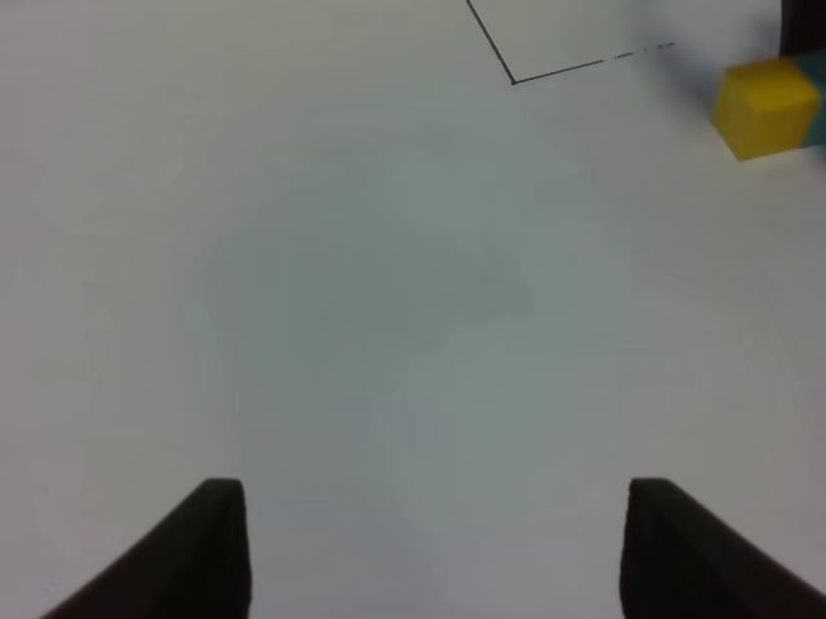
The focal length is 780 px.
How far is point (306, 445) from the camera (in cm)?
38.3
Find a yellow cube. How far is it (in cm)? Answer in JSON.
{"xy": [767, 99], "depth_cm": 45.9}
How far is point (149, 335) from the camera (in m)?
0.422
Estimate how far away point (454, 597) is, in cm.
34.0
